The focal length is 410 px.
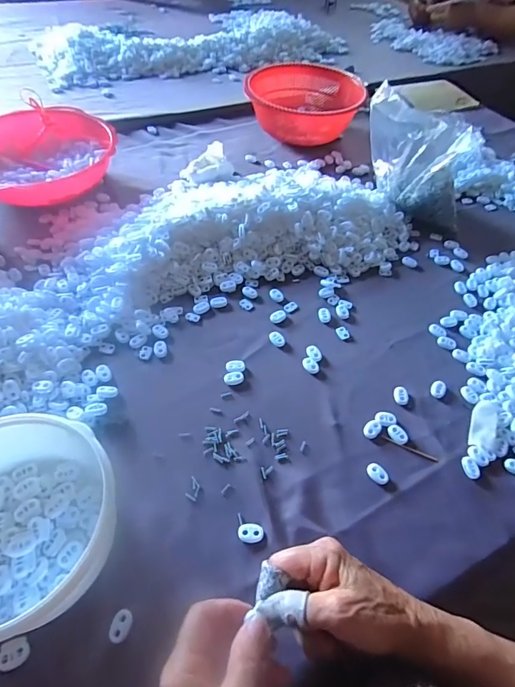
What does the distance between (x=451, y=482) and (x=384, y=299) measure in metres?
0.257

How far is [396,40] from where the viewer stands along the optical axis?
1.153 metres

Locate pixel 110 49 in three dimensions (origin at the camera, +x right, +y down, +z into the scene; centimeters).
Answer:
(-33.2, -66.2, 93.5)

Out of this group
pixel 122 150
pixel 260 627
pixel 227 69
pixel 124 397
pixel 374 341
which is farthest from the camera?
pixel 227 69

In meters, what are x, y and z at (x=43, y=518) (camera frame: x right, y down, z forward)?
(-0.189, 0.155, 0.367)

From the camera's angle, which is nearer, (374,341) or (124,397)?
(124,397)

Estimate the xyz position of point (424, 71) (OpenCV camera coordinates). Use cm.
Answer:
(43.5, -70.8, 108.2)

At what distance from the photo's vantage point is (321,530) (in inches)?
14.96

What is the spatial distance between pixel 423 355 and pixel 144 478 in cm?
36.2

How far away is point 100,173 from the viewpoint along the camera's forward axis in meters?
0.656

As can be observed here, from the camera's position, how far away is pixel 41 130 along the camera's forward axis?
0.701 m

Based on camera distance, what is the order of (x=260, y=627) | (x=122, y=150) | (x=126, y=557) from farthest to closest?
(x=122, y=150), (x=126, y=557), (x=260, y=627)

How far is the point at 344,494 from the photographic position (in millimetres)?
407

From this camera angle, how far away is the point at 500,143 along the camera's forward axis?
2.949 ft

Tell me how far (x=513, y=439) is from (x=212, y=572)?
0.343 m

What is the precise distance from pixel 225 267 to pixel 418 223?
12.87 inches

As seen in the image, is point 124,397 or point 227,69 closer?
point 124,397

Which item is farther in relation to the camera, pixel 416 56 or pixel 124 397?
pixel 416 56

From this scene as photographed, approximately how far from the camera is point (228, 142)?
812 mm

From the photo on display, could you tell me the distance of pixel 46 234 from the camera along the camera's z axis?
2.025 feet

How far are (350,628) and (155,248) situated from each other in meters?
0.467

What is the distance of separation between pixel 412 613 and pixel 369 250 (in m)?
0.465

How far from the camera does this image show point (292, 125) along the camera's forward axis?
0.809 metres
